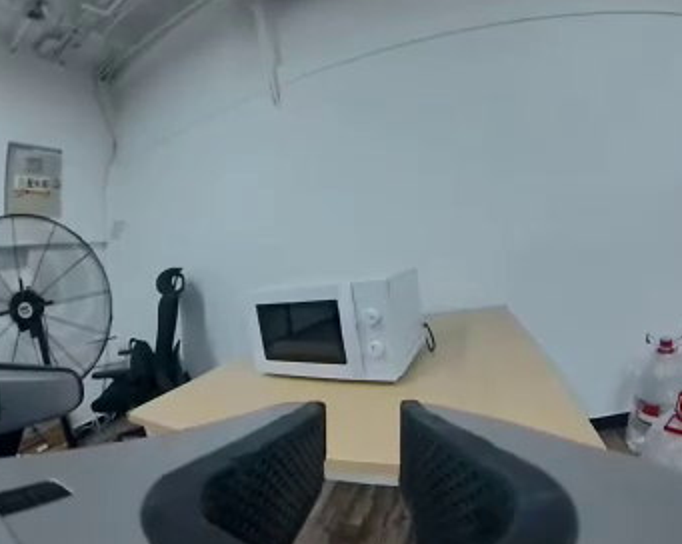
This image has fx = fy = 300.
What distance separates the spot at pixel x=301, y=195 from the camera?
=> From the viewpoint of this photo, the spot at pixel x=301, y=195 is 176 centimeters away.
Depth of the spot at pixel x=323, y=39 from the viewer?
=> Along the camera's viewing axis, the spot at pixel x=323, y=39 is 162 centimeters out.
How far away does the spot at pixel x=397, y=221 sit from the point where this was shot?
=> Seen from the camera, the spot at pixel x=397, y=221 lies at a depth of 157 centimeters.
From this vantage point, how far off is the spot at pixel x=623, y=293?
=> The range from the camera to the spot at pixel x=623, y=293 is 117 centimeters.
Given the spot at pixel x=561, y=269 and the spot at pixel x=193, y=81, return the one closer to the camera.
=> For the spot at pixel x=561, y=269 versus the spot at pixel x=193, y=81, closer to the camera is the spot at pixel x=561, y=269.
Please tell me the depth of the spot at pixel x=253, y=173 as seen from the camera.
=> In camera coordinates, the spot at pixel x=253, y=173 has a depth of 187 centimeters.
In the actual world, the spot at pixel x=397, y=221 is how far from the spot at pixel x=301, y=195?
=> The spot at pixel x=301, y=195 lies at a distance from the spot at pixel x=397, y=221 of about 59 centimeters.
